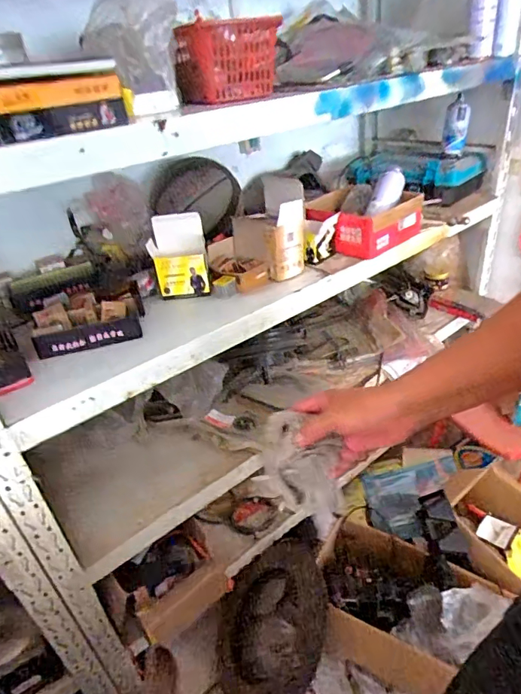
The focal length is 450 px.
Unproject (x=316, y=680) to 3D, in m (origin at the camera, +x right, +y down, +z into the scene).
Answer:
(0.128, 0.758, 1.033)

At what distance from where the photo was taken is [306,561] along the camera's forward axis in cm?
122.4

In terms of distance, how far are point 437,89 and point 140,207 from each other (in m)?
0.744

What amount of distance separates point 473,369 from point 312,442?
180mm

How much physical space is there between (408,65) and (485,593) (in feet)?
3.933

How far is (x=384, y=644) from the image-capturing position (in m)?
1.057

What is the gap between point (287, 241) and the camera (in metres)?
1.003

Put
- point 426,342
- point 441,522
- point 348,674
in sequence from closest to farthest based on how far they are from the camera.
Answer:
point 348,674 → point 441,522 → point 426,342

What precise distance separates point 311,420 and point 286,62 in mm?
910

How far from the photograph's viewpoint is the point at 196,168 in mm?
1108

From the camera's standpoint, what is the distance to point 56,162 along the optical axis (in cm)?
59.6

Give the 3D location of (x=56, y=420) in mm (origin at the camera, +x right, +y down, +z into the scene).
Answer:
(-326, 118, 727)

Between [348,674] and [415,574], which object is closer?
[348,674]

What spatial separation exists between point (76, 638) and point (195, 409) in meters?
0.536

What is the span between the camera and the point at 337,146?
167.2 cm

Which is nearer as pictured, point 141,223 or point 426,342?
point 141,223

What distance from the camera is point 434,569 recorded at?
3.629ft

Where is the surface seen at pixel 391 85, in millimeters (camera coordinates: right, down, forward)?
(262, -524, 910)

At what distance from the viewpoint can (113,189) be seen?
1.078m

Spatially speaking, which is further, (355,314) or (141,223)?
(355,314)

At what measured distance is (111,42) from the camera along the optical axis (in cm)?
72.7

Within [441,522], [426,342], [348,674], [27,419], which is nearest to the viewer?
[27,419]

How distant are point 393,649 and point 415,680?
7.4 cm
